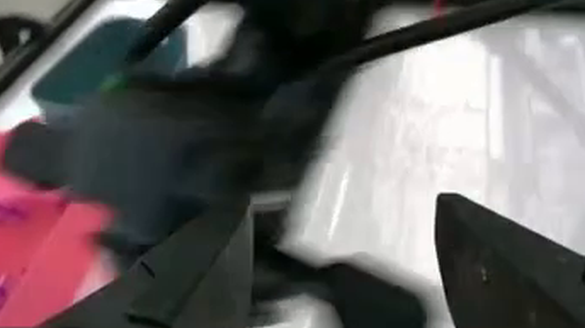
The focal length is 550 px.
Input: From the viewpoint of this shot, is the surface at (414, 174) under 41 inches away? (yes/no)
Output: Yes
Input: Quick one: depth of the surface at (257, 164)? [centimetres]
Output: 15.6 centimetres
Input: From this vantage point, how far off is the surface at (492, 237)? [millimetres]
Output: 85 millimetres
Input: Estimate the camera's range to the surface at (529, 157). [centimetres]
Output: 46.8 centimetres
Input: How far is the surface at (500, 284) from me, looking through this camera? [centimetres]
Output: 8.0 centimetres
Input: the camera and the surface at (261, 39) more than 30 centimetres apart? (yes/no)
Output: No
